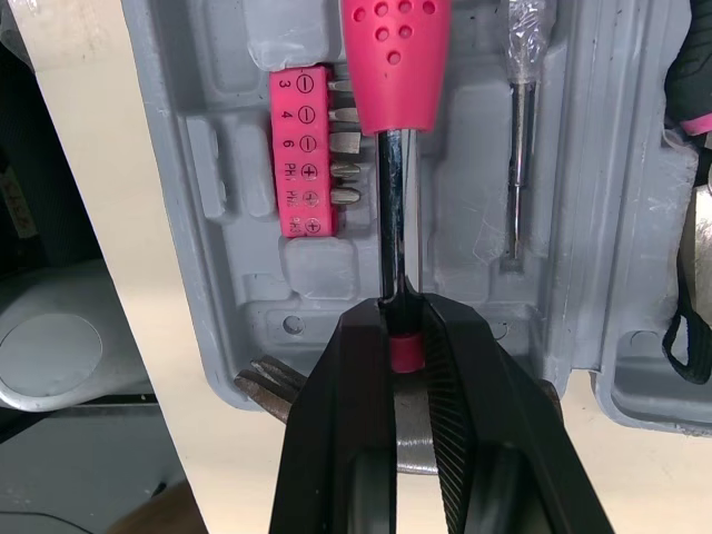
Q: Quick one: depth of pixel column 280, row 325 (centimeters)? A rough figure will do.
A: I'd estimate 16 cm.
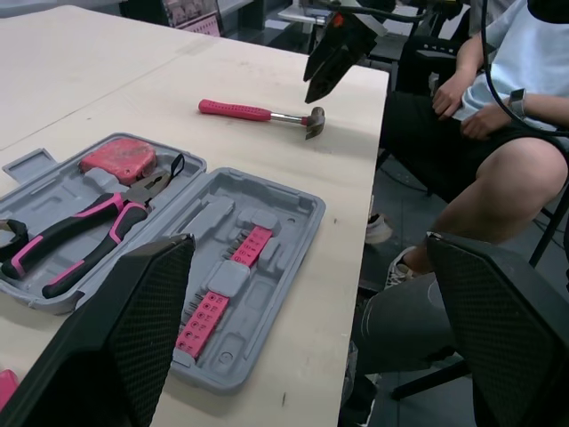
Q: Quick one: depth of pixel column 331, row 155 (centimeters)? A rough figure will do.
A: I'd estimate 43 cm.
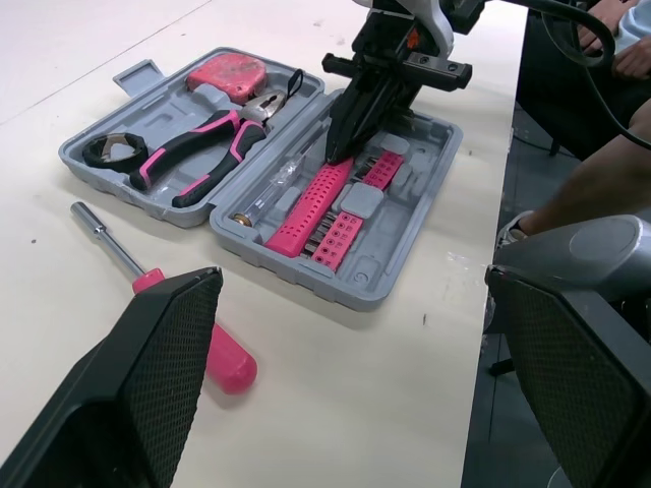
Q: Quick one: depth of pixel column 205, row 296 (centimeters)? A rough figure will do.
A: I'd estimate 9 cm.
